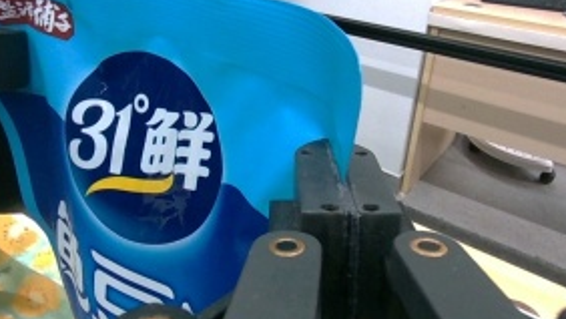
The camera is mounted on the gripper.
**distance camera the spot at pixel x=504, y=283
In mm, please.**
~535 mm

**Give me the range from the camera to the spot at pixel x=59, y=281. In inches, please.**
~16.8 in

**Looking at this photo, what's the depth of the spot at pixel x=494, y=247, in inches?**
~58.2 in

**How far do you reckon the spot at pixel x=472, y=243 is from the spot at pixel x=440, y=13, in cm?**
~78.5 cm

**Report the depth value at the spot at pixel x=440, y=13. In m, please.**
~1.372 m

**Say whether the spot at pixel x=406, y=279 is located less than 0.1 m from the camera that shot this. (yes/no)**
Yes

